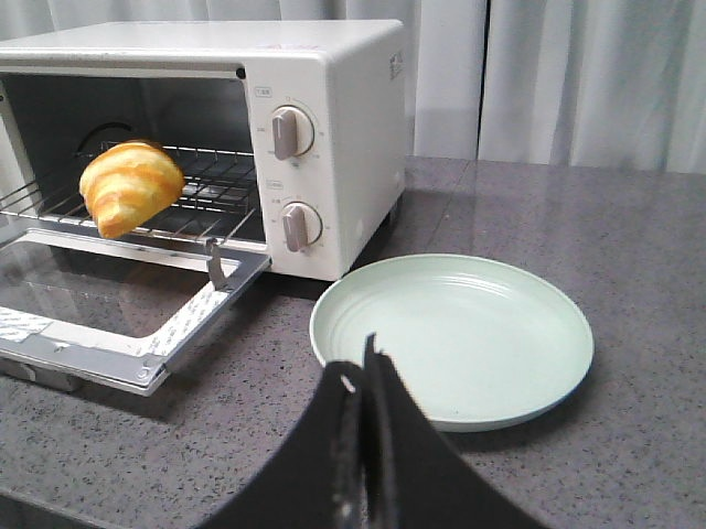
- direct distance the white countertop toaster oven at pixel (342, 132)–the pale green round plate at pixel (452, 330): 172 mm
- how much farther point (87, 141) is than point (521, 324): 177 mm
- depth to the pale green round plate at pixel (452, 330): 419 mm
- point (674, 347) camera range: 396 mm
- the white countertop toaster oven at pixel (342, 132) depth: 401 mm
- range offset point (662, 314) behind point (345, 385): 333 mm
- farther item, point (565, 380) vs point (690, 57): point (690, 57)
